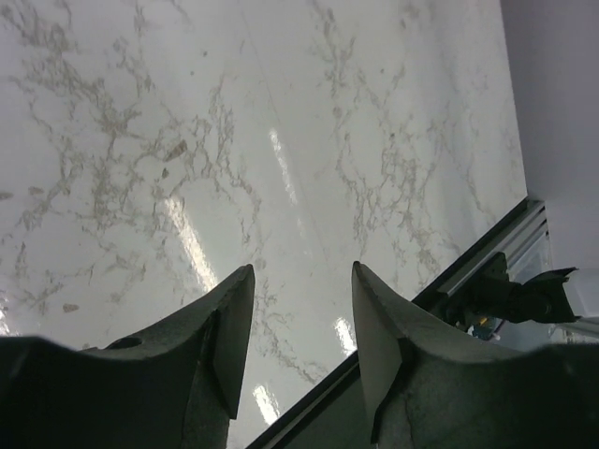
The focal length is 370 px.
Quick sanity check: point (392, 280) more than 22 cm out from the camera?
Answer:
yes
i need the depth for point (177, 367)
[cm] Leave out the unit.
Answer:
6.3
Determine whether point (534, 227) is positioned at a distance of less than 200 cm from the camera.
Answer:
yes
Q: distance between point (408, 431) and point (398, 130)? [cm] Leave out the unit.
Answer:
46.0
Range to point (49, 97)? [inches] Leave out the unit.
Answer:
10.3
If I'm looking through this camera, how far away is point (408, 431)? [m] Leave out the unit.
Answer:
0.070
